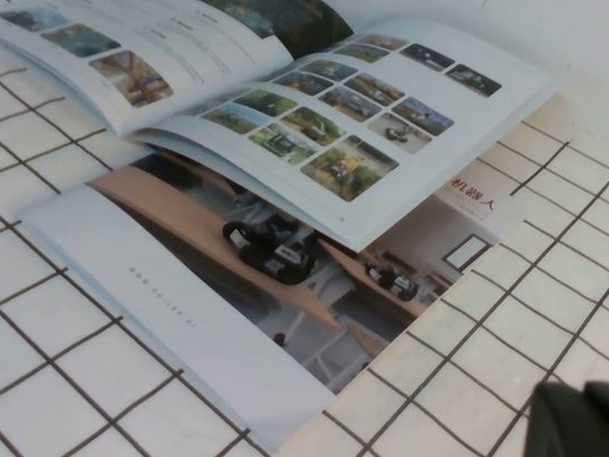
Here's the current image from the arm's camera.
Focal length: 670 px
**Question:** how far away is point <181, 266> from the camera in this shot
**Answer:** ~15.5 inches.

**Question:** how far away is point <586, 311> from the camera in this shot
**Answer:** ~17.5 inches.

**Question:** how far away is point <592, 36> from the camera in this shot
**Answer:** ~21.8 inches.

